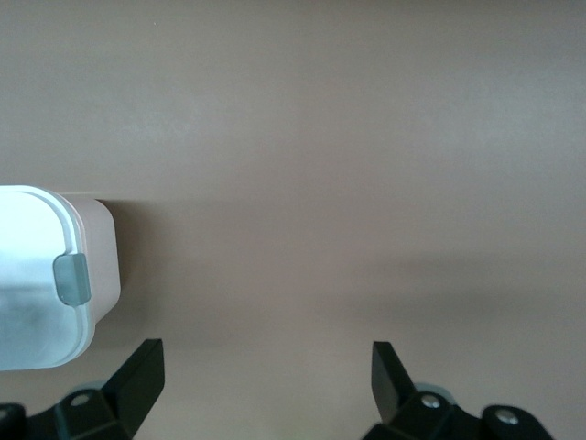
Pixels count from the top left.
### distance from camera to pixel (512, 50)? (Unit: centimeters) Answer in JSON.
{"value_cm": 55.0}

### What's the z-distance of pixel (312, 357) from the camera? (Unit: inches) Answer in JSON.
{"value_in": 24.6}

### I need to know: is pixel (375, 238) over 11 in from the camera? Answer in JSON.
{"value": true}

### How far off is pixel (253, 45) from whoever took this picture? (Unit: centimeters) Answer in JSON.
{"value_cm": 54.7}

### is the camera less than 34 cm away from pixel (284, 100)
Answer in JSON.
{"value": false}

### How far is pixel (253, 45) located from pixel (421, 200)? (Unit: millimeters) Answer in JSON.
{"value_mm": 365}

